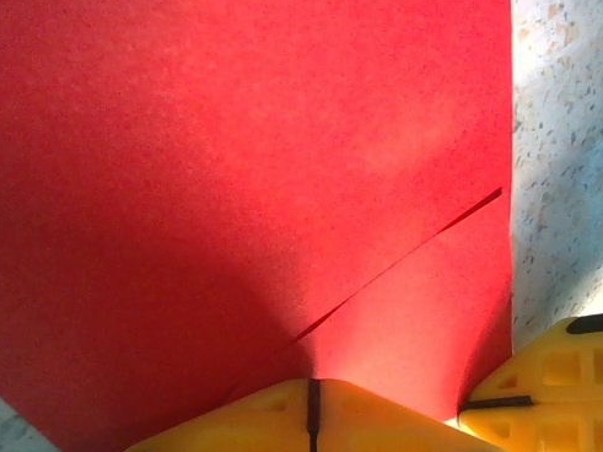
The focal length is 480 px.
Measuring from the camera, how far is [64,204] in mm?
55

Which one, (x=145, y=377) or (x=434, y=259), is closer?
(x=145, y=377)

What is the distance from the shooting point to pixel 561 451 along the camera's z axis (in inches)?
4.41

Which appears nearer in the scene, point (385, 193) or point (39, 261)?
point (39, 261)

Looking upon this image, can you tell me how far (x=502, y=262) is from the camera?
11.6cm

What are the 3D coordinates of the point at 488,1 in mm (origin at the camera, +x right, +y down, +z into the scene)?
(32, -39, 82)

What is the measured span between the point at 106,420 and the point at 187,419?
0.01 metres

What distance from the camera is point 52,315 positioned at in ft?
0.19

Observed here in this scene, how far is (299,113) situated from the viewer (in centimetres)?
6.9

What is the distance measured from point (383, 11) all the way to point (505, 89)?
3.6 cm

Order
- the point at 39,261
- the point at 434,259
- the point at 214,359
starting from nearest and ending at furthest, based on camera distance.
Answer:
the point at 39,261, the point at 214,359, the point at 434,259

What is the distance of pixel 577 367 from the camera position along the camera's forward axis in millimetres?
123

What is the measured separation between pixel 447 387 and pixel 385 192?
67 mm

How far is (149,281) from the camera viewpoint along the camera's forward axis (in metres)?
0.07

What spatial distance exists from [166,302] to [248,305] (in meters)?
0.01

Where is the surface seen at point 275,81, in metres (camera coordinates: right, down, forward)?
(-0.003, -0.019, 0.065)

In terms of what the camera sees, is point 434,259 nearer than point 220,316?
No

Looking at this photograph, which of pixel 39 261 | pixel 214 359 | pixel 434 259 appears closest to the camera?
pixel 39 261

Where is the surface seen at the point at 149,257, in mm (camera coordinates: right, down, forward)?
(-20, 4, 64)

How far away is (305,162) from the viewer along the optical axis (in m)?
0.07

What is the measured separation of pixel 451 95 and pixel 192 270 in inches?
2.14

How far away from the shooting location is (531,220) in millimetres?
120
